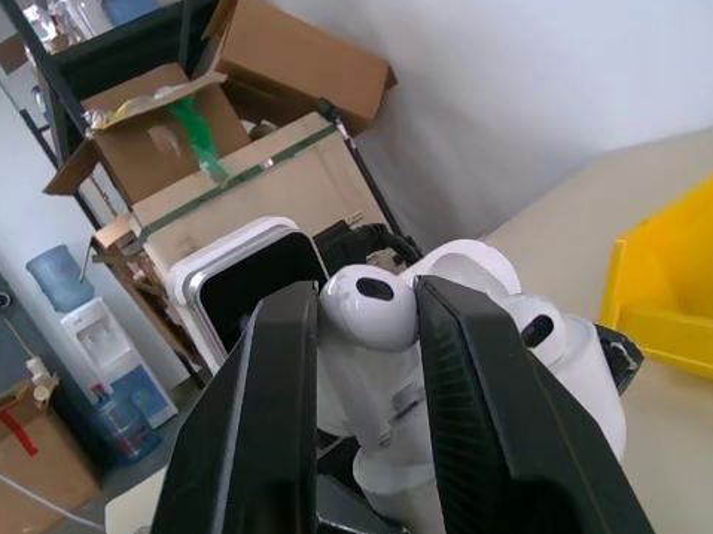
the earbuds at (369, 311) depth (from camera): 99 mm
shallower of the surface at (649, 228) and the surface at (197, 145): The surface at (649, 228)
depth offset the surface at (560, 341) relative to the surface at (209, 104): -906 mm
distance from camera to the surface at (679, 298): 386 mm
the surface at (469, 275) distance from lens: 123 mm
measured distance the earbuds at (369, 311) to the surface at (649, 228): 330 mm
